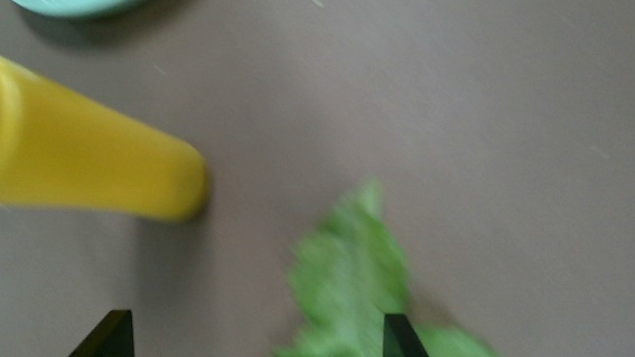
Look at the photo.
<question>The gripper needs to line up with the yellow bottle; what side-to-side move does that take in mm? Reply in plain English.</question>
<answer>67 mm to the left to line up with the yellow bottle.</answer>
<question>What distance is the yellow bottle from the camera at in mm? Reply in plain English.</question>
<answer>Maybe 122 mm.</answer>
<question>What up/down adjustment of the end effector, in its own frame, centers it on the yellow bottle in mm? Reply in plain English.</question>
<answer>You need 71 mm up.</answer>
